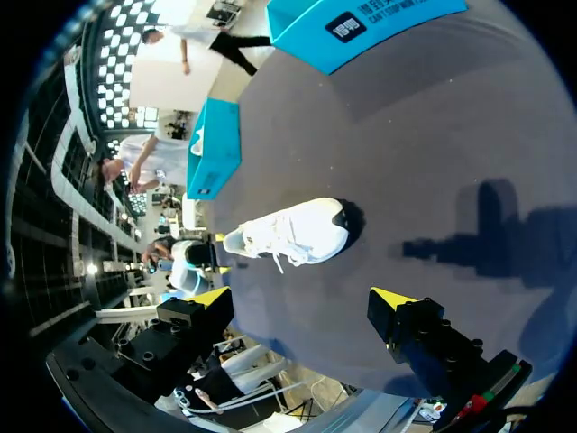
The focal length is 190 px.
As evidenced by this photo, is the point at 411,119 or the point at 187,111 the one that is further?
the point at 187,111

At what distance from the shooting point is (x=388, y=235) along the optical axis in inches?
9.86

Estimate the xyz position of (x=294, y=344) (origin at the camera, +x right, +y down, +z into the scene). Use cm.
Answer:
(-1.8, 32.6, 43.0)

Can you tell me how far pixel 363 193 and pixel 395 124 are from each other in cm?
11.9

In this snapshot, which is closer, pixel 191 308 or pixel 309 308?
pixel 191 308

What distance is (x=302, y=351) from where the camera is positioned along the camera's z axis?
0.41 m

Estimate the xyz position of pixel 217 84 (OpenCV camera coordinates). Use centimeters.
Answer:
(-237.2, -390.8, 396.1)

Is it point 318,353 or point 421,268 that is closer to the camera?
point 421,268

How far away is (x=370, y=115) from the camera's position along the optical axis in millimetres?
253

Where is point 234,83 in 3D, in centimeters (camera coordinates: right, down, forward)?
(-136.8, -285.6, 297.7)

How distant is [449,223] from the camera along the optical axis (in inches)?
7.19

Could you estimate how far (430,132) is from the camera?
188 millimetres

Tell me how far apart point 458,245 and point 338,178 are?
0.712 feet

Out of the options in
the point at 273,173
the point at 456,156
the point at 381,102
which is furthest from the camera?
the point at 273,173

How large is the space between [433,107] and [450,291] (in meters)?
0.25

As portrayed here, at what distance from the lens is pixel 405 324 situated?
66mm

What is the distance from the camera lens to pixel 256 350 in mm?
1603

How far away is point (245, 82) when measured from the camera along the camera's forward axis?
257.3 cm

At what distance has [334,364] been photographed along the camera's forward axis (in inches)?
12.86

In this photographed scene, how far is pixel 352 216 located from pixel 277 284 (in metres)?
0.28

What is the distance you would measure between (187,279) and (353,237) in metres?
0.65

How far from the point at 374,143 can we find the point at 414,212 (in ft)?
0.39

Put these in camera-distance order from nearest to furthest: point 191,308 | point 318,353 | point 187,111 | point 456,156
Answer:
point 191,308
point 456,156
point 318,353
point 187,111
